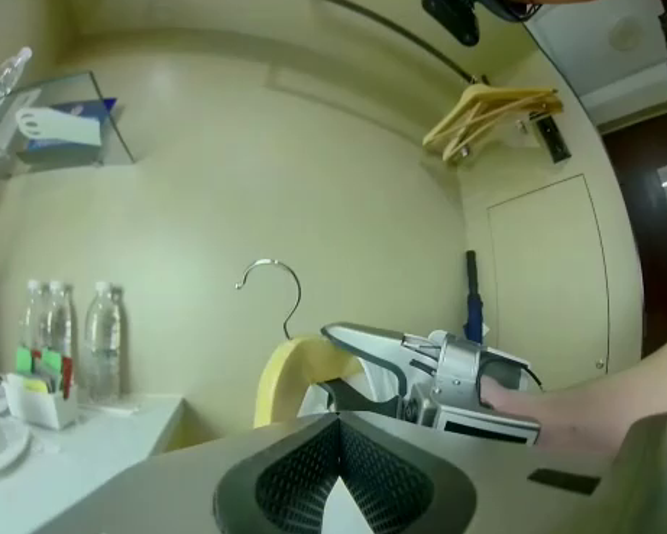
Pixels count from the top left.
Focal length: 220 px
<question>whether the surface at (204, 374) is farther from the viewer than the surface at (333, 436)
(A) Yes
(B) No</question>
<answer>(A)</answer>
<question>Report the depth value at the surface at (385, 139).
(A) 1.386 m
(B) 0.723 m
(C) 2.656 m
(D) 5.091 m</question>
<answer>(B)</answer>
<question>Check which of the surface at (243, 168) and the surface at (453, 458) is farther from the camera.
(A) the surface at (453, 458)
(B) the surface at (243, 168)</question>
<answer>(B)</answer>
